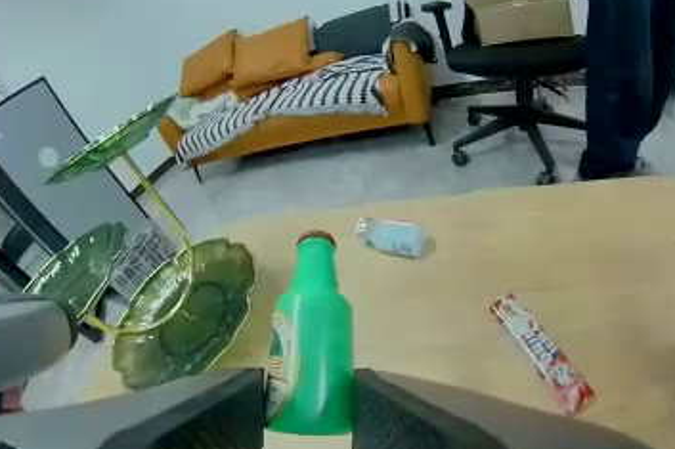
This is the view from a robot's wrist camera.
Input: Do you know how wide the green bottle is (meters)? Leave out the unit.
Output: 0.033
Input: how long the green bottle is (meters)? Leave out the unit.
Output: 0.085
Input: Please tell me the depth of the green bottle as seen from the camera. Report lengths in meters. Leave out the unit.
Output: 0.110
